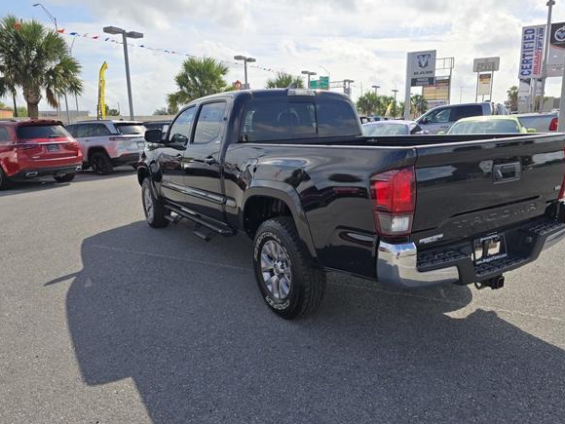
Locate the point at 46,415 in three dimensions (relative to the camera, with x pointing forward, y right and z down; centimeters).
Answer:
(251, -135, 116)

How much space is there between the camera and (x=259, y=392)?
2.66m

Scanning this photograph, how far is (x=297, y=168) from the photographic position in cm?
322

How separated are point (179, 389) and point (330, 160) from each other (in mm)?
1743

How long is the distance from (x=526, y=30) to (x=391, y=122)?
29.6 metres

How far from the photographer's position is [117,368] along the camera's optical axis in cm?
296

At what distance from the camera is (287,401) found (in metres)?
2.57

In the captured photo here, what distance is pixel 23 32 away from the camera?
62.6ft

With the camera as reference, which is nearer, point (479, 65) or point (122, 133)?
point (122, 133)

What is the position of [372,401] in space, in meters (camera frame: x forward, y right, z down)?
(2.54, 0.53, 1.10)

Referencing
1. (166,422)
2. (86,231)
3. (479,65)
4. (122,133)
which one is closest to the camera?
(166,422)

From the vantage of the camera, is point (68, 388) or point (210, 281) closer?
point (68, 388)

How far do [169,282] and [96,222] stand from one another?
353 centimetres

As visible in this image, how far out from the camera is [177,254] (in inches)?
216

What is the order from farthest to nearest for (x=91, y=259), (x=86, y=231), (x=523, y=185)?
(x=86, y=231), (x=91, y=259), (x=523, y=185)

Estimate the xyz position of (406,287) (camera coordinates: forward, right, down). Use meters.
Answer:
(2.61, 0.74, 0.45)

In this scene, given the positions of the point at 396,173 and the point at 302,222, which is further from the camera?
the point at 302,222

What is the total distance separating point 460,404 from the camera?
2.48 meters

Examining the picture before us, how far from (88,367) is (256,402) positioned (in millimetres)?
1247

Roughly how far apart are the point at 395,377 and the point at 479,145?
5.11ft

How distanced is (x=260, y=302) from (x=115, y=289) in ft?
5.00

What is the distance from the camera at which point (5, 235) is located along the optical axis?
22.2 feet

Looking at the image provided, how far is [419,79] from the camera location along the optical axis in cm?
3590
